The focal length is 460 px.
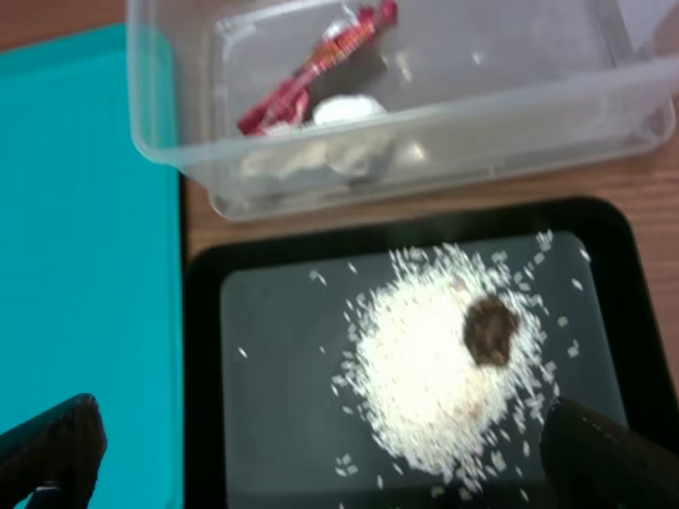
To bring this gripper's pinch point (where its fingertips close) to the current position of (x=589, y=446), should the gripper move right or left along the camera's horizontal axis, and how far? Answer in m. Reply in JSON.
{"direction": "right", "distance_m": 0.047}

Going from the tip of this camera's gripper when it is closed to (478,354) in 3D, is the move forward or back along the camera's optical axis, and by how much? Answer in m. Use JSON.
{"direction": "forward", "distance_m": 0.181}

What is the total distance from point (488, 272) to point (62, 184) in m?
0.344

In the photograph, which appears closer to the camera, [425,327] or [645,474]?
[645,474]

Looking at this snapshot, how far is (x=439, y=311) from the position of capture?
0.303m

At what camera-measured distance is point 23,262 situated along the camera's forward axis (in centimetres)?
36.0

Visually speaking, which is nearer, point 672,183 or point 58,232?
point 672,183

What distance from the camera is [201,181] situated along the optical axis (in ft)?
1.006

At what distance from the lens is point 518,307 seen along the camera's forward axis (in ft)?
0.972

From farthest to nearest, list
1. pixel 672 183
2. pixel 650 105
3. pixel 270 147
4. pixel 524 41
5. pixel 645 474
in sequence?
1. pixel 524 41
2. pixel 672 183
3. pixel 650 105
4. pixel 270 147
5. pixel 645 474

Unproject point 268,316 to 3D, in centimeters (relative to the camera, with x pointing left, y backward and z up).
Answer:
(5.0, -31.9, -4.3)

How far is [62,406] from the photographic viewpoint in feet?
0.272

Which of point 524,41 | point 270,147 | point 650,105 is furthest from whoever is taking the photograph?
point 524,41

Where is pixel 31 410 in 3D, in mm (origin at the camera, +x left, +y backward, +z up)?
(228, -328, -116)

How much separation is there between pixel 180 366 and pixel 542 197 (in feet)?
0.899

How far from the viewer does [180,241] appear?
1.101ft

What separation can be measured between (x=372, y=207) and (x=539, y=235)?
0.369 ft

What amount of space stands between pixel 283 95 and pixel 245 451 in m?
0.244

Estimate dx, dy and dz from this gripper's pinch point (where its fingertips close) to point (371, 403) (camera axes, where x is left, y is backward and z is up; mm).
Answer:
(-24, -200, -61)

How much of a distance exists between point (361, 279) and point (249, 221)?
0.096 m

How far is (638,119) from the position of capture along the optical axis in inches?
11.40

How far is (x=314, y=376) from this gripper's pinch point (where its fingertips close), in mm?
216

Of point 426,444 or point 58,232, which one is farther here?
point 58,232

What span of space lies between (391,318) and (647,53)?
9.11 inches

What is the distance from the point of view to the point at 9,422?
329mm

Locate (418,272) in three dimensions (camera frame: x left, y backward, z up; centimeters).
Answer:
(-5.2, -31.2, -1.2)

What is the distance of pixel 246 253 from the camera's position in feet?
1.038
